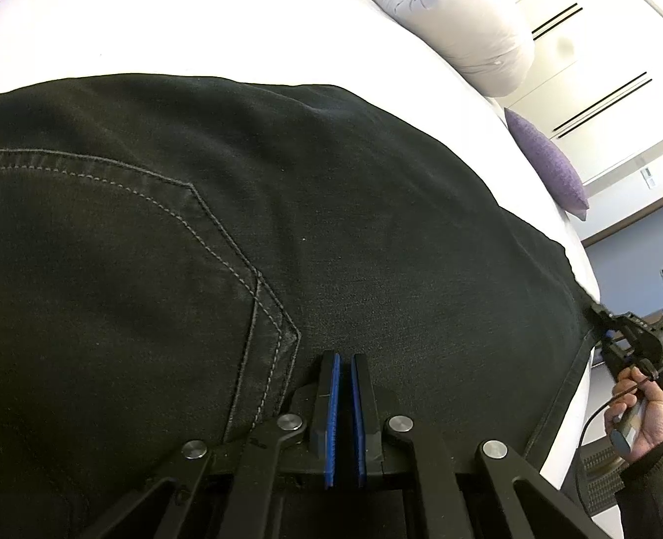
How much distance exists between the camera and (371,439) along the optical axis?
68 mm

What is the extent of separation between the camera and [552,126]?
73.02 inches

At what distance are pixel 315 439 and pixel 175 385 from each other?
0.047 meters

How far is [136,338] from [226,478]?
49 mm

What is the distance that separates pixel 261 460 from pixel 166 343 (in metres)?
0.049

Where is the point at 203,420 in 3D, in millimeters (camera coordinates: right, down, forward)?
(-40, 46, 80)

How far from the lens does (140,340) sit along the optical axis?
7.9 centimetres

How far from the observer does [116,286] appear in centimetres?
7.8

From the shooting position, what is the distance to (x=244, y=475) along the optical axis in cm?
5.2

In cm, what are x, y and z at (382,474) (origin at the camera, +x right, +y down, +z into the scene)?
(1.1, 4.7, 5.8)

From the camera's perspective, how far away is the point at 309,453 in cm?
6.4

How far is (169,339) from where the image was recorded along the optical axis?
0.085m

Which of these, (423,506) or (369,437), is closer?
(423,506)

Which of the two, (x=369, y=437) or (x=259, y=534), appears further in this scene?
(x=369, y=437)

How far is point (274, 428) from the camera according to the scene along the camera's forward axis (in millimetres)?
70
